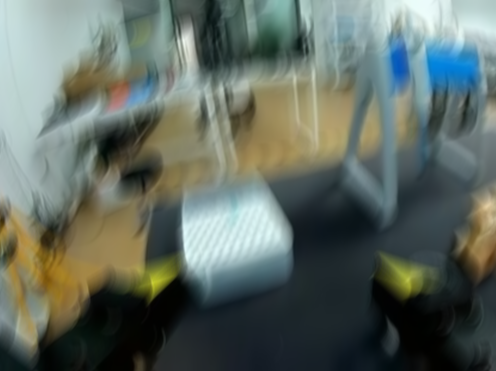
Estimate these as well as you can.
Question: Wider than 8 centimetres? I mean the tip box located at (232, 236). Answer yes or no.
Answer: Yes.

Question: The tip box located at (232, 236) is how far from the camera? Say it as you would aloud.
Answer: Thirty centimetres.

